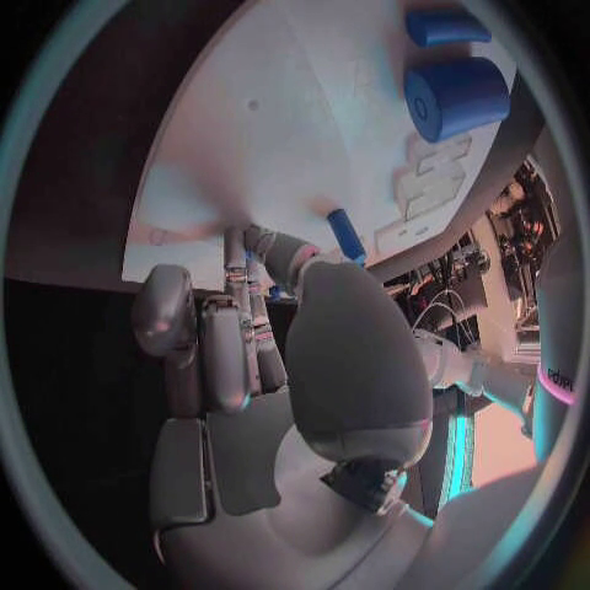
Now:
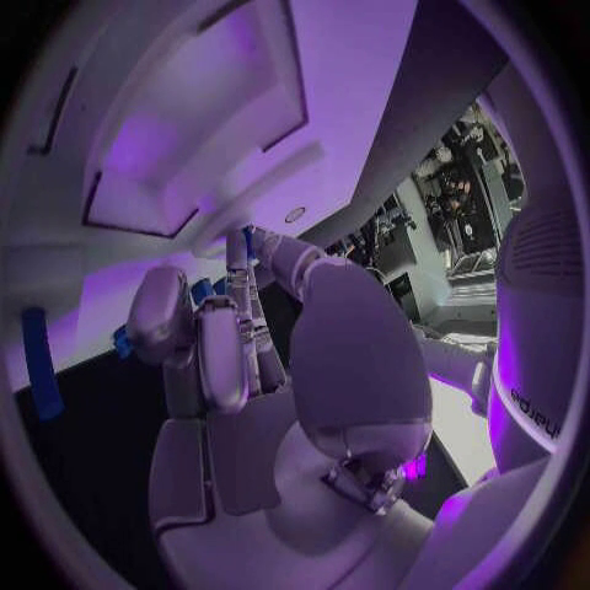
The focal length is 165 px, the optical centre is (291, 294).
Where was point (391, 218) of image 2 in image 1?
[465, 255]
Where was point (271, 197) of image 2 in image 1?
[420, 218]
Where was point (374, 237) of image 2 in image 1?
[451, 269]
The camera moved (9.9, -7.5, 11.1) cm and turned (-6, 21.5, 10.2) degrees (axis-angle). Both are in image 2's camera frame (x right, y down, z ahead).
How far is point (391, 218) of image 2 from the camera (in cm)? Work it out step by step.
Match in image 1: (465, 255)
Lens distortion: too large to triangulate
Depth by eye ≈ 127.2 cm
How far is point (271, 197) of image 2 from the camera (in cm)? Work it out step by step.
Match in image 1: (420, 218)
Lens distortion: too large to triangulate
Depth by eye ≈ 10.8 cm
